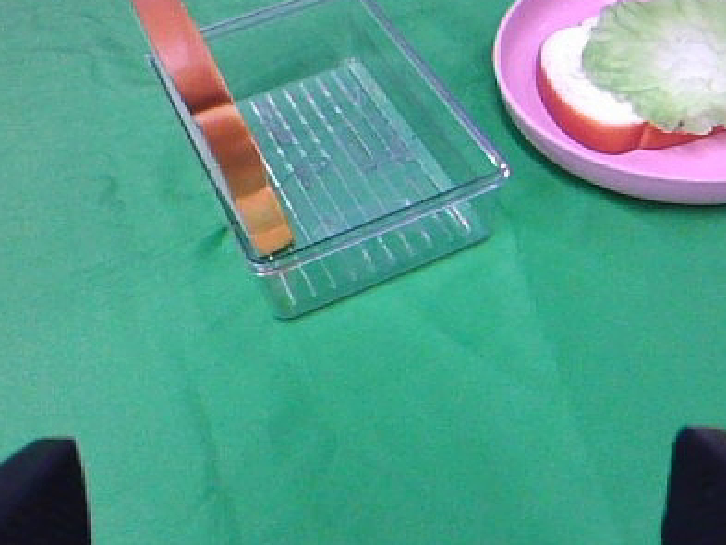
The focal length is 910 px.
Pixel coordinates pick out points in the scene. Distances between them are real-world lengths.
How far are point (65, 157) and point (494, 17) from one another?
0.28 metres

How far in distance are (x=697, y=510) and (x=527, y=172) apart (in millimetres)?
399

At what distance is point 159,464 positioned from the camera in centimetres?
40.4

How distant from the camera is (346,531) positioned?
0.38 metres

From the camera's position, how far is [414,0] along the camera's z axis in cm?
60.8

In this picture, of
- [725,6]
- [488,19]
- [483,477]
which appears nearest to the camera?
[483,477]

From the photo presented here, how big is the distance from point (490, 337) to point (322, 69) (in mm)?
227

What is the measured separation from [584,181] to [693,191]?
0.195 feet

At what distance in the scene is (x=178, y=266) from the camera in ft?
1.56

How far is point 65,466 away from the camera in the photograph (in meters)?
0.11

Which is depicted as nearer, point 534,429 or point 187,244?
point 534,429

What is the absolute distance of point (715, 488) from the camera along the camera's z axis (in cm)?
10.5

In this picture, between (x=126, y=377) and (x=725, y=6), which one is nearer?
(x=126, y=377)

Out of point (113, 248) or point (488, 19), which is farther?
point (488, 19)

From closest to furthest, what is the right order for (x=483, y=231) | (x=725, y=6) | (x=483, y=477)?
(x=483, y=477)
(x=483, y=231)
(x=725, y=6)

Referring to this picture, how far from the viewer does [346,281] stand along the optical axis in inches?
17.90

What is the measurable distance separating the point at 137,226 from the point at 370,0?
0.614ft

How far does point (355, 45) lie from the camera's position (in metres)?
0.56

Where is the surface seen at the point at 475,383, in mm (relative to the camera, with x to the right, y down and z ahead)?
(51, 50, 415)

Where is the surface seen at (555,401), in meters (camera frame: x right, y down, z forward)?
(0.085, 0.057, 0.405)

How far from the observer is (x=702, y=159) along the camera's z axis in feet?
1.59

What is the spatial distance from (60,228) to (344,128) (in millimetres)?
169

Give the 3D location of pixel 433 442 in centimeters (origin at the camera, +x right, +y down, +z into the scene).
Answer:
(3.1, 7.4, 39.8)
